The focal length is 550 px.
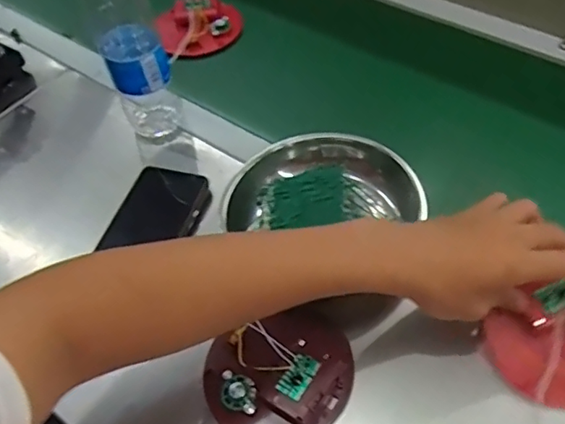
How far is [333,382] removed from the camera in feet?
1.399

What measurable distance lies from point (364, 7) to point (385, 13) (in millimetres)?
51

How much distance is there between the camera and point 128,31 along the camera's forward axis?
22.42 inches

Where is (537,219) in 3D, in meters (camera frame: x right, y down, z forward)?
(0.203, 0.006, 0.420)

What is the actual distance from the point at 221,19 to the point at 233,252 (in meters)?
0.469

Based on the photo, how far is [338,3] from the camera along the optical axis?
1116mm

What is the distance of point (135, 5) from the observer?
2.011ft

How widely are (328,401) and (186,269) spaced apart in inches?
6.24

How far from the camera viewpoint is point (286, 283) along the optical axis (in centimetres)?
37.9

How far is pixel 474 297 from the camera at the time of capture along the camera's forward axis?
377 mm

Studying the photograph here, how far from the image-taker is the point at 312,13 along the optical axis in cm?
111.2

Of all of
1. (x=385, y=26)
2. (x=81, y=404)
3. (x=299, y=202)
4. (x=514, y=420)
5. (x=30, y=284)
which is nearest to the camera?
(x=30, y=284)

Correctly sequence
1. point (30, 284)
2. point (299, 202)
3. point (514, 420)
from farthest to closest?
point (299, 202)
point (514, 420)
point (30, 284)

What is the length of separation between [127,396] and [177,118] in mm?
323

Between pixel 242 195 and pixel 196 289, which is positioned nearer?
pixel 196 289

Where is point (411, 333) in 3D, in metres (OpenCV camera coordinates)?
(0.124, 0.116, 0.508)

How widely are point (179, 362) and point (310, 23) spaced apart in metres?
0.851

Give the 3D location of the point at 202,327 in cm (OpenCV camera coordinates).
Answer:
(-5.5, 8.0, 38.1)

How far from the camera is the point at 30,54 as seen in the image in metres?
0.851

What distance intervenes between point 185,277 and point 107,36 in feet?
1.090

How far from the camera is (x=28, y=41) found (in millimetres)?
824

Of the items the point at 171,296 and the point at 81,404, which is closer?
the point at 171,296

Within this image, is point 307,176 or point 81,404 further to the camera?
point 307,176
